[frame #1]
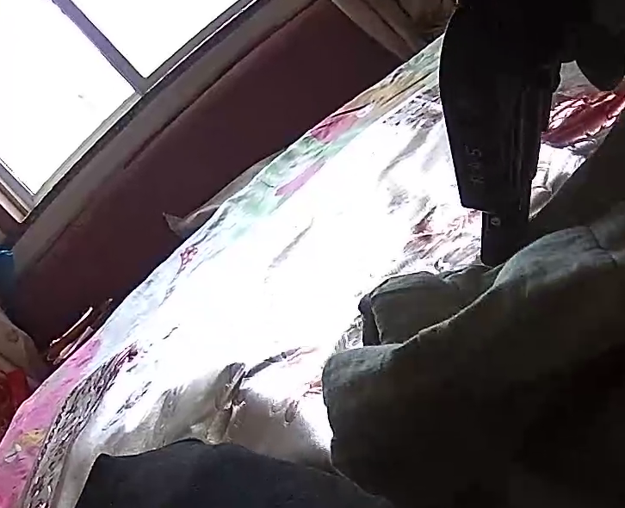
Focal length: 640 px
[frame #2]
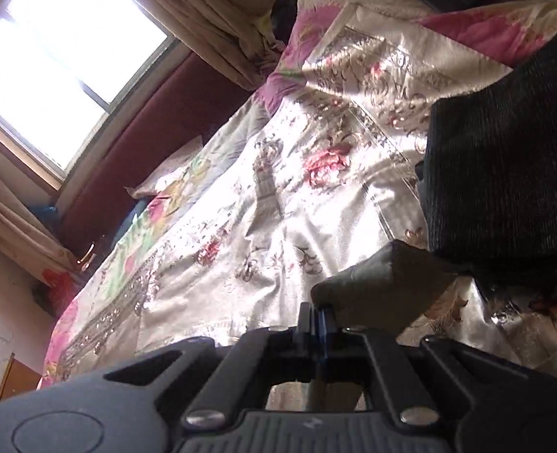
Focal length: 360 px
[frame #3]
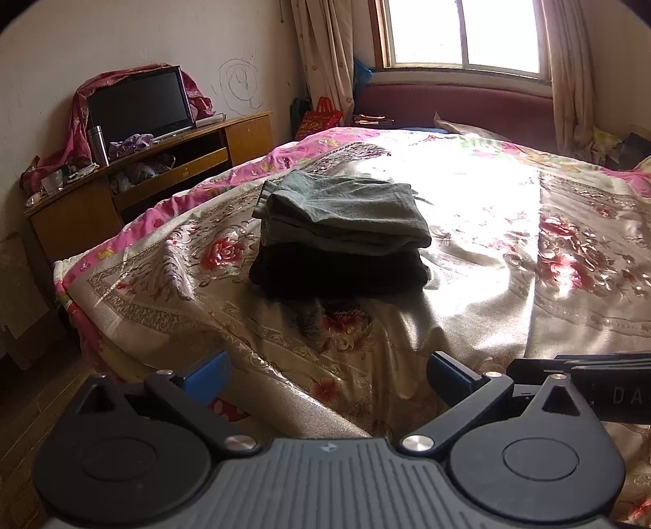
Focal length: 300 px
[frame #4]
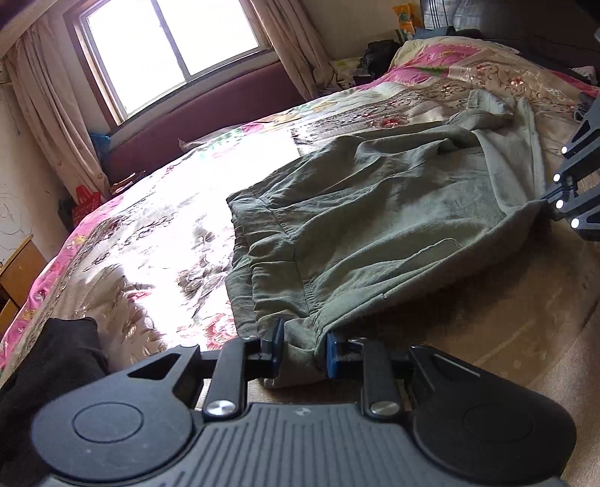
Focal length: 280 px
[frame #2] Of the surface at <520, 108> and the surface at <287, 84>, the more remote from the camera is the surface at <287, 84>.
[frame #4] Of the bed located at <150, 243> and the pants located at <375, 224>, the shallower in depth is the pants.
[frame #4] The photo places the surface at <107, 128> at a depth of 1.7 m.
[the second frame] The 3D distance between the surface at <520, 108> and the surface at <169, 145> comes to 2.1 m.
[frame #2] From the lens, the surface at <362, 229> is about 0.4 m away.
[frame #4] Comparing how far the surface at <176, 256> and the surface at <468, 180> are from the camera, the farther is the surface at <176, 256>.
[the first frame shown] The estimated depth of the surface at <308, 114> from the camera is 2.2 m.
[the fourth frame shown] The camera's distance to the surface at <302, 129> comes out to 0.6 m.
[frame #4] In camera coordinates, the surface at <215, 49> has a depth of 1.7 m.
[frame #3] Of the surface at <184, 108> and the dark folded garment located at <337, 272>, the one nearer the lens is the dark folded garment located at <337, 272>.
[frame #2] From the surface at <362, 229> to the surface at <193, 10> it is 1.9 m.
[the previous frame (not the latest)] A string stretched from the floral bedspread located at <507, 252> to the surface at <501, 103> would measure 2.0 m.
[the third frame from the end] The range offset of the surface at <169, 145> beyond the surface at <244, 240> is 1.5 m.
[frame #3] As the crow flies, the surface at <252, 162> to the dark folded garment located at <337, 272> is 0.8 m.
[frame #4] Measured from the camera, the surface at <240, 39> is 1.7 m away.
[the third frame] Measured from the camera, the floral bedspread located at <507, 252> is 0.4 m away.
